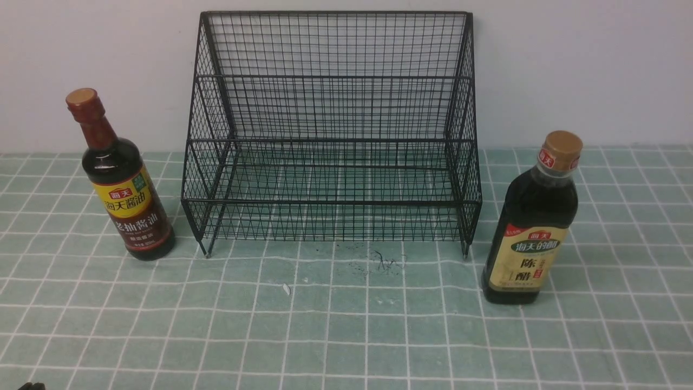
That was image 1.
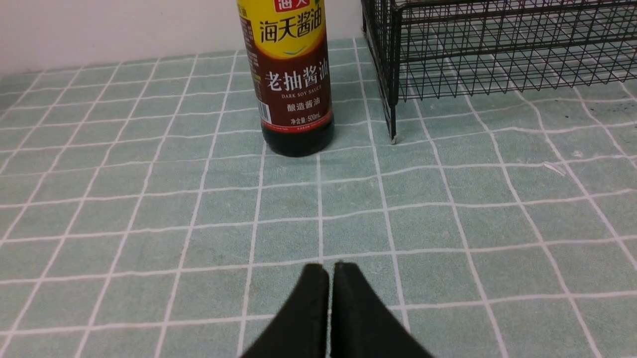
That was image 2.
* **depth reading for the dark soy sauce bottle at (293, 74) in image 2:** 0.322 m
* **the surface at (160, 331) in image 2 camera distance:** 0.254 m
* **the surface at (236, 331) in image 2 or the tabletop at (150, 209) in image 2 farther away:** the tabletop at (150, 209) in image 2
